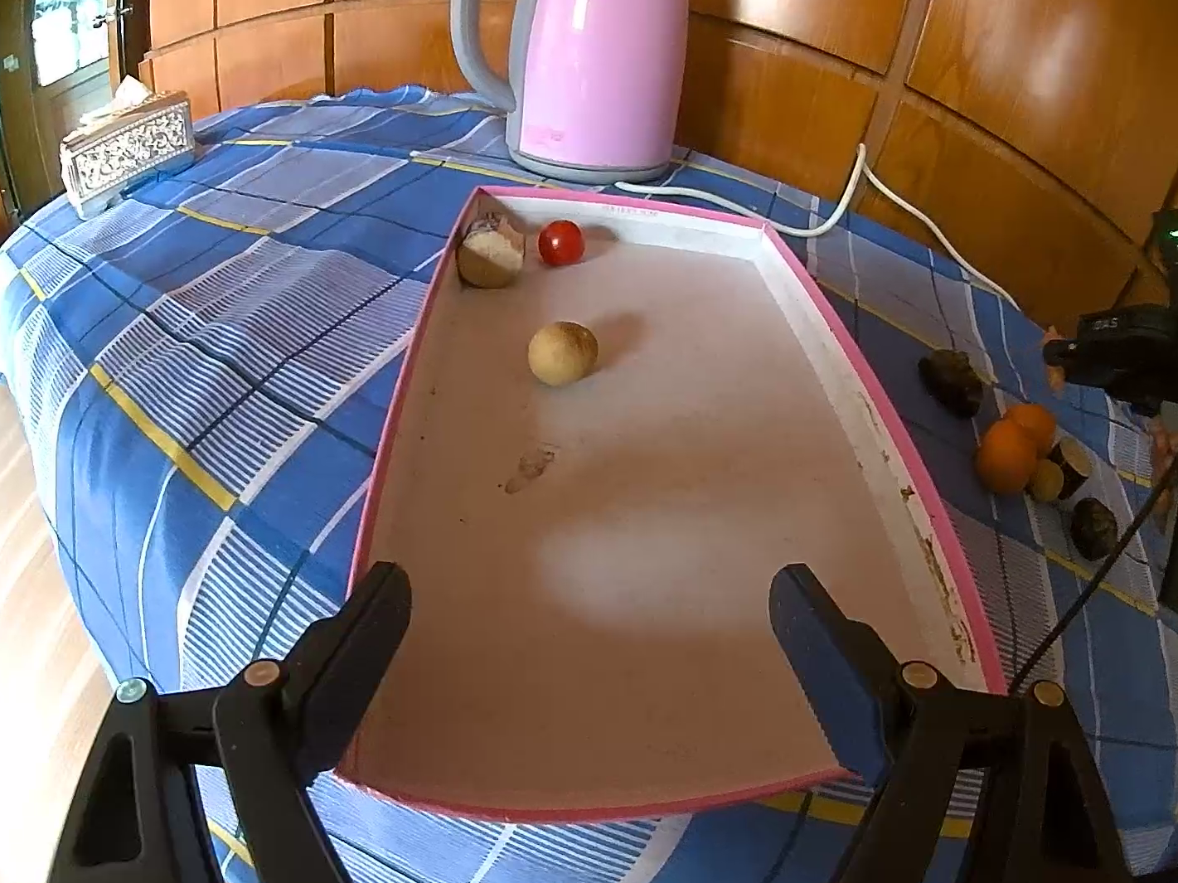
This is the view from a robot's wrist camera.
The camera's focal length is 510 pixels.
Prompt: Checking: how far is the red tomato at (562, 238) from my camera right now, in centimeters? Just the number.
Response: 25.6

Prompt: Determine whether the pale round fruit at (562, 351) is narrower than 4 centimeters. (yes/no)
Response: Yes.

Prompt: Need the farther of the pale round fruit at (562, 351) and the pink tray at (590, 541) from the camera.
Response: pale round fruit

